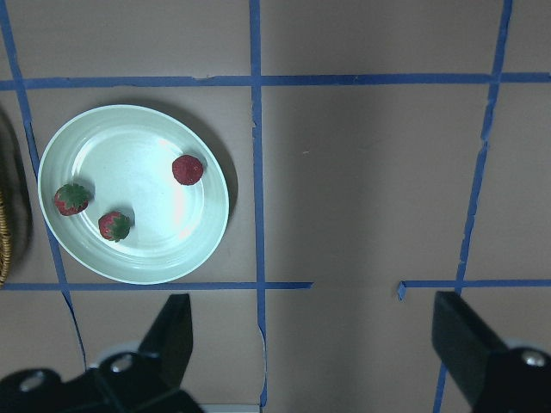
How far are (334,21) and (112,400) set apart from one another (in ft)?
1.231

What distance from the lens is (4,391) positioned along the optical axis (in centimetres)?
8.9

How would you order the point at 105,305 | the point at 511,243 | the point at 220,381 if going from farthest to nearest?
the point at 220,381 → the point at 105,305 → the point at 511,243

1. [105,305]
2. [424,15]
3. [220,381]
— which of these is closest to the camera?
[424,15]

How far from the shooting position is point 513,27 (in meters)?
0.382

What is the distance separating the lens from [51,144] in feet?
1.295

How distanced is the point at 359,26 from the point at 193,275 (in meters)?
0.324

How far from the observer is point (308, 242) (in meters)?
0.461

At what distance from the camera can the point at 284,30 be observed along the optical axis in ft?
1.256

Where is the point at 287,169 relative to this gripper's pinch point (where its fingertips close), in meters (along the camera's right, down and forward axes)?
(-0.005, -0.077, 0.272)

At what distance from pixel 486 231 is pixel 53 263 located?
1.650ft

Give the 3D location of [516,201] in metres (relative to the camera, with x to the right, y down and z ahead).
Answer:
(0.259, -0.004, 0.444)

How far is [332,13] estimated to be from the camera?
0.378 metres

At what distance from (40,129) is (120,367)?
40.3 cm

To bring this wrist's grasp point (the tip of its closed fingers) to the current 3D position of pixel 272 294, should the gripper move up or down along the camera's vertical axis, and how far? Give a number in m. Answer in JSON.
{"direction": "down", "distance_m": 0.069}

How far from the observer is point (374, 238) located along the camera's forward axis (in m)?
0.459

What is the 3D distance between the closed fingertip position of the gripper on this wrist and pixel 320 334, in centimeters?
37.0

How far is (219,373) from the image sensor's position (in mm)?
530

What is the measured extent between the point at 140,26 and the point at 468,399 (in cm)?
39.7

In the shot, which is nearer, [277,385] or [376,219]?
[376,219]

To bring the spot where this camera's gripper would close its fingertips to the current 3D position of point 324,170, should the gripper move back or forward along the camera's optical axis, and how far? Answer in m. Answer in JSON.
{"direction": "forward", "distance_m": 0.272}

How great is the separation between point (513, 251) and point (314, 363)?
0.278 m

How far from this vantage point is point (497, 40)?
1.267 ft

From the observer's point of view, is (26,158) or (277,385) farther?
(277,385)

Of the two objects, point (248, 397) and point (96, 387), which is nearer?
point (96, 387)

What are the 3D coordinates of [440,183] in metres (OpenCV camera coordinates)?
(0.172, -0.024, 0.436)

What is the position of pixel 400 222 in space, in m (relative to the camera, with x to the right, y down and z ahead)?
(0.133, 0.019, 0.452)
